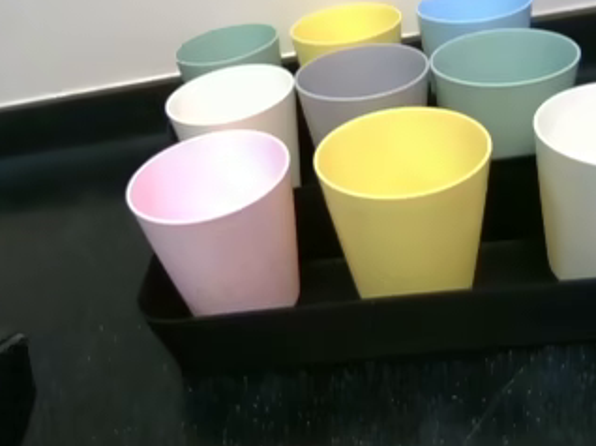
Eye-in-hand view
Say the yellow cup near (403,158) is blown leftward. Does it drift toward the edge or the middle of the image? the middle
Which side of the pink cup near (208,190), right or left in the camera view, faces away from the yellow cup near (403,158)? left
